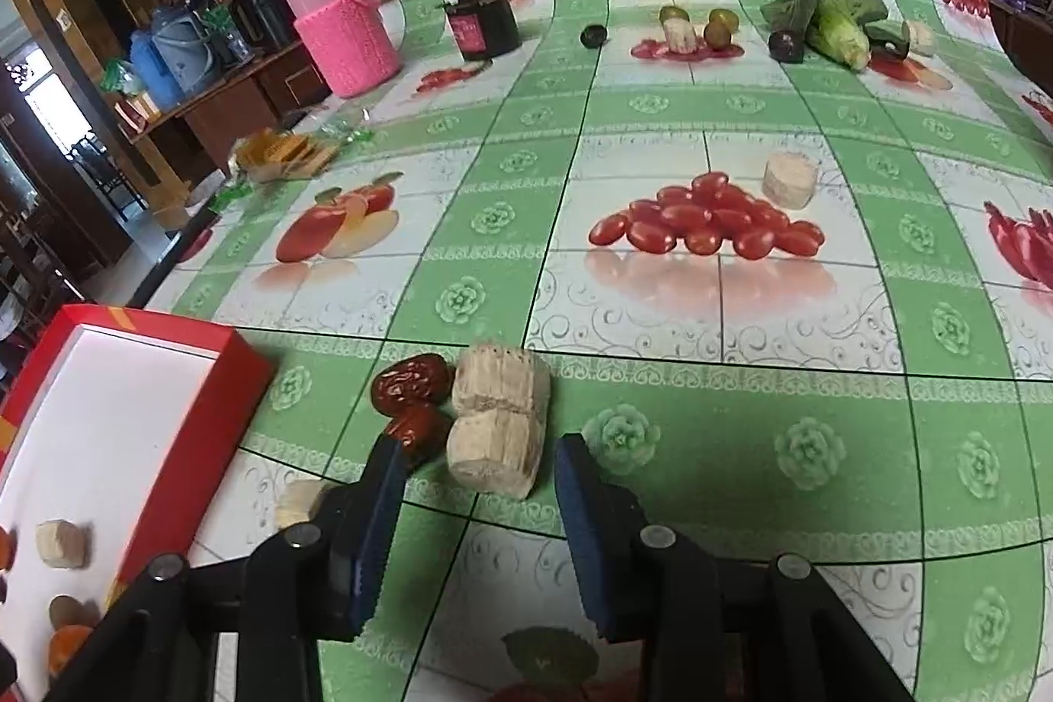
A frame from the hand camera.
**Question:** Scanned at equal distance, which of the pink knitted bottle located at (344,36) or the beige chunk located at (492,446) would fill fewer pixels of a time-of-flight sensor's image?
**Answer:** The beige chunk.

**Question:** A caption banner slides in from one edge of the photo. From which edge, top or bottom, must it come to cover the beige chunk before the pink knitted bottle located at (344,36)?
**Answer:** Bottom.

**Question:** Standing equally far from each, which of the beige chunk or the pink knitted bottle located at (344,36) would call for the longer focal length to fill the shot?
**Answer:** The beige chunk.

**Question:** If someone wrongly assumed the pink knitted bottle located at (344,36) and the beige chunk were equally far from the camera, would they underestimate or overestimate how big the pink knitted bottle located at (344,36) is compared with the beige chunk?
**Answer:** Underestimate.

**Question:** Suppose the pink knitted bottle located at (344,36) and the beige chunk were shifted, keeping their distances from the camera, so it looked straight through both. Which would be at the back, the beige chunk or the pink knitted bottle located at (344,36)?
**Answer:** The pink knitted bottle.

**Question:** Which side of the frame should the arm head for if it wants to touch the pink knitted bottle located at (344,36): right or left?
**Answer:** Left.

